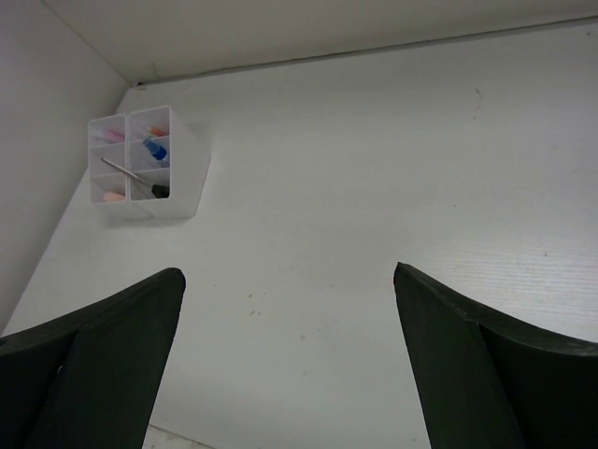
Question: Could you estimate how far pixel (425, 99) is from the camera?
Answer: 60.8 centimeters

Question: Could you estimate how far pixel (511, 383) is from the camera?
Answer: 6.7 centimeters

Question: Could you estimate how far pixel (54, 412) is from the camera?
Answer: 7.2 centimeters

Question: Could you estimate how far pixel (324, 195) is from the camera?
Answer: 59.3 centimeters

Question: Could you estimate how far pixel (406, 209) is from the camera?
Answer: 53.5 centimeters

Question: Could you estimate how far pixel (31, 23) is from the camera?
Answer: 77.8 centimeters

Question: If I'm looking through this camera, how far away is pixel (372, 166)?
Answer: 58.7 centimeters

